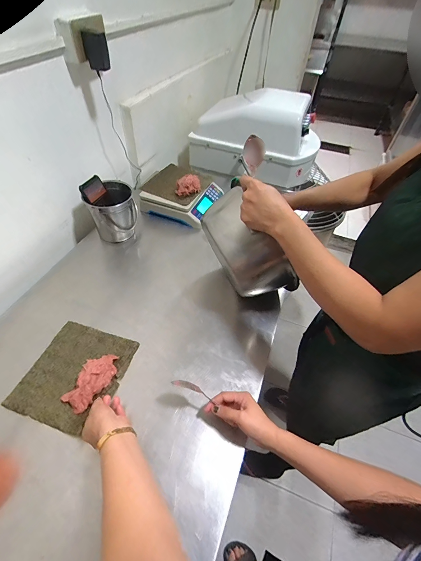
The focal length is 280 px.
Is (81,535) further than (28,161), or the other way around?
(28,161)

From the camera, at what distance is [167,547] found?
0.820ft

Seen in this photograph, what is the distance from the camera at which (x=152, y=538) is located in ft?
0.835

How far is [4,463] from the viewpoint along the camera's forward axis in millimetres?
462

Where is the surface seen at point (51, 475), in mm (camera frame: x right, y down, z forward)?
(-261, 319, 452)

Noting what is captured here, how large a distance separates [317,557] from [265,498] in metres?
0.224

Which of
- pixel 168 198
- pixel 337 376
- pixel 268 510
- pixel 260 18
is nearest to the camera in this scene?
pixel 337 376

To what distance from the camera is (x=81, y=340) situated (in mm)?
606

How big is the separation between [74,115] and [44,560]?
2.926 ft

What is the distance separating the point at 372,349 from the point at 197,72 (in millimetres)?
1260

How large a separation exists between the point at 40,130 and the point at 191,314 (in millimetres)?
580

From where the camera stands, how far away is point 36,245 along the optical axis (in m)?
0.733

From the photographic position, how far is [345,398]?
62.5 centimetres

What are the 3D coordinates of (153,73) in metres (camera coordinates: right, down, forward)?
(-0.208, -0.761, 1.018)

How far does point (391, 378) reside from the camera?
0.518 m

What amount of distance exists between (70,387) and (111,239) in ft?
1.381

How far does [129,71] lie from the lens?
92.5cm

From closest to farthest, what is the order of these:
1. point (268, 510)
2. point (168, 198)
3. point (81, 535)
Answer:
point (81, 535) → point (168, 198) → point (268, 510)

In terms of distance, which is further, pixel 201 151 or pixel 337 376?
pixel 201 151

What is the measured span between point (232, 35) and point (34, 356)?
1.742 metres

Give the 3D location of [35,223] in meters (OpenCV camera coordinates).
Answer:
(-0.460, -0.151, 0.726)

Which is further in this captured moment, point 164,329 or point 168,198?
point 168,198

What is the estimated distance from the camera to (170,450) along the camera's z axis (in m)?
0.486
